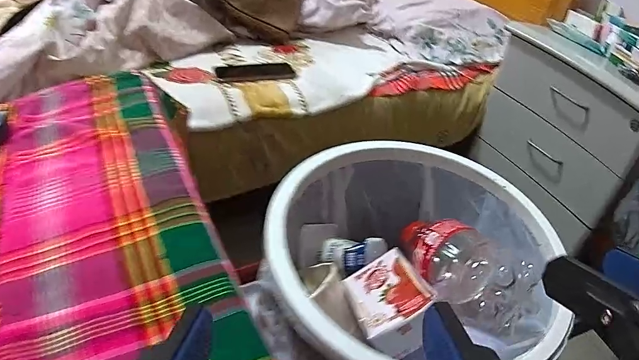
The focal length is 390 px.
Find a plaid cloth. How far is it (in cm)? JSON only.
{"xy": [26, 273], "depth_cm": 20.6}
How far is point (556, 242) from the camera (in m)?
0.28
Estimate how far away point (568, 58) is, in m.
0.61
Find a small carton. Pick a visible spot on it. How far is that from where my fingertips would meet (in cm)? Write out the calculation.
Where the fingertips would meet: pixel (315, 311), depth ≈ 13.1 cm
Small carton: pixel (390, 299), depth ≈ 25.9 cm
Ahead = object depth - fingertip depth = 25.9 - 13.1 = 12.8 cm
Right of the fingertips ≈ 5.1 cm
Down from the fingertips ≈ 2.6 cm
Distance = √(ahead² + right² + down²) = √(12.8² + 5.1² + 2.6²) = 14.0 cm
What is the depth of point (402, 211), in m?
0.39
